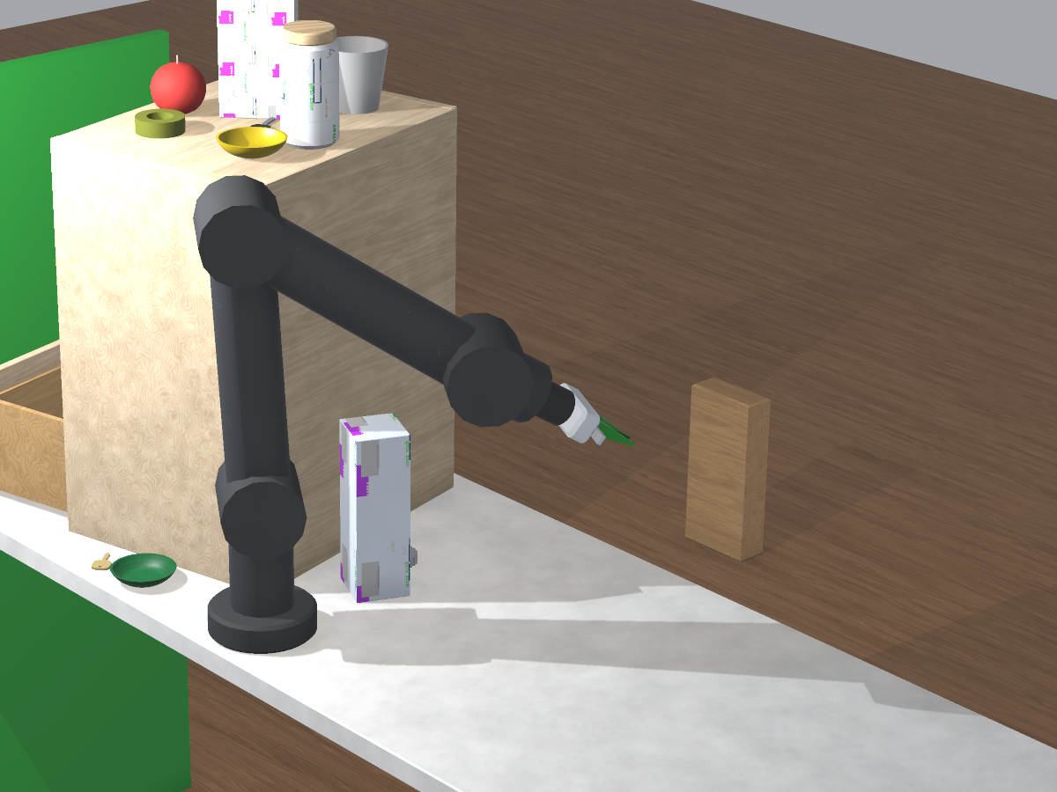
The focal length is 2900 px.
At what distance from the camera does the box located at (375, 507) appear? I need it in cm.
341 cm, roughly.
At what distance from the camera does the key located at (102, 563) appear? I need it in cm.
353 cm, roughly.
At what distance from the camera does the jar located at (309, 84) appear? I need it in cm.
337 cm, roughly.
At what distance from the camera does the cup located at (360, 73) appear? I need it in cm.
351 cm, roughly.
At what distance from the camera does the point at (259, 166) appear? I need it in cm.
334 cm, roughly.
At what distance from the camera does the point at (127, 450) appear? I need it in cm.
352 cm, roughly.
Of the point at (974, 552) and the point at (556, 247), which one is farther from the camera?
The point at (556, 247) is deeper.
